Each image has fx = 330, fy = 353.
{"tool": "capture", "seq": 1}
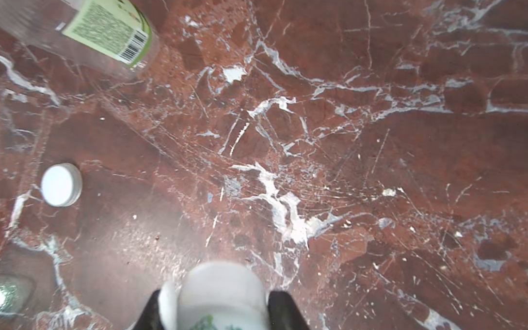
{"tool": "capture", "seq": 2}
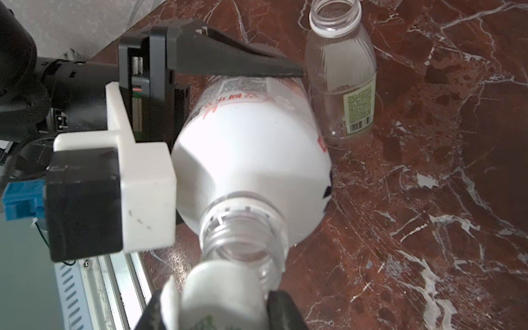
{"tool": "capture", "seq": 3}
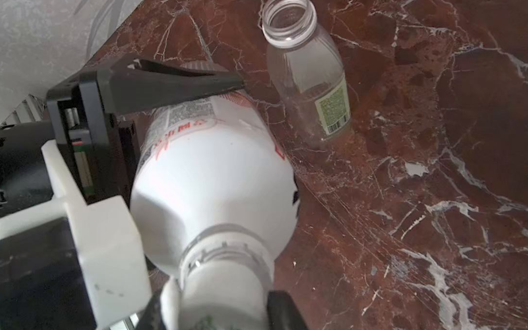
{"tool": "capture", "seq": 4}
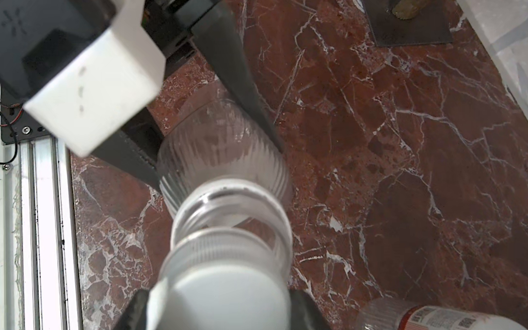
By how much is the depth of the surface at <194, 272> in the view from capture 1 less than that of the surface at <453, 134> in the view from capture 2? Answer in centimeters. 30.9 centimeters
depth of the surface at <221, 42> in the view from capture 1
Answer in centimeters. 29.1 centimeters
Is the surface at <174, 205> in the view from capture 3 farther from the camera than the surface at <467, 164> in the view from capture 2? No
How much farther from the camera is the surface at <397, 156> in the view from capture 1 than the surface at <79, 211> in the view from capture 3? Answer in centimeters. 15.9 centimeters
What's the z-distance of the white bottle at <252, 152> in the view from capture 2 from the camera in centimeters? 13.2 centimeters
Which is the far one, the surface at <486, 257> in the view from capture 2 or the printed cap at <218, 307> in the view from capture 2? The surface at <486, 257> in the view from capture 2
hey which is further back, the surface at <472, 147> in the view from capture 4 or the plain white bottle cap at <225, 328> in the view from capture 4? The surface at <472, 147> in the view from capture 4
